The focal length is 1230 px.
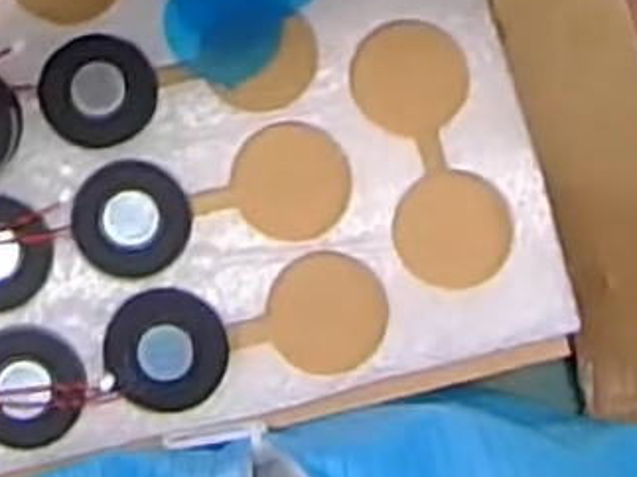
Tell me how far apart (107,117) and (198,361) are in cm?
7.6

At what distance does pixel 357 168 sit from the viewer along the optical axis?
36.3 cm

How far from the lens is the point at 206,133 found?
1.178ft

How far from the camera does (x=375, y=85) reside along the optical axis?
36.7cm

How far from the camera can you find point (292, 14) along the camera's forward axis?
1.201ft

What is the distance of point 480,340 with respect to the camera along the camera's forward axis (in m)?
0.36

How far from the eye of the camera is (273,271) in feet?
1.17

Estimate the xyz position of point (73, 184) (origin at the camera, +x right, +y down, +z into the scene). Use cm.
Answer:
(-7.1, -1.6, 35.3)

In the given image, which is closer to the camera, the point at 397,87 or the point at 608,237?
the point at 397,87

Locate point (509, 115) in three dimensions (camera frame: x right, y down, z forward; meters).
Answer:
(0.056, -0.036, 0.371)

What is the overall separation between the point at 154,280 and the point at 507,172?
108mm

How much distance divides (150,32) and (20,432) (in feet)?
0.40

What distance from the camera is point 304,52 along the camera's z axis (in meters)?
0.36

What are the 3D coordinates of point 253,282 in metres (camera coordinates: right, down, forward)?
(-0.019, 0.013, 0.355)

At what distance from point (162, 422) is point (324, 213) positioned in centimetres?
7.6

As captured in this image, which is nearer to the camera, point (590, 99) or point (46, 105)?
point (46, 105)

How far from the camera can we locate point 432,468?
33.2cm

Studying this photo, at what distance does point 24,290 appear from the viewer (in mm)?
348

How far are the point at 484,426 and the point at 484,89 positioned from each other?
0.10 meters

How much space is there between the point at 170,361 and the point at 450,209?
3.66 inches

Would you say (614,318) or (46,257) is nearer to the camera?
(46,257)
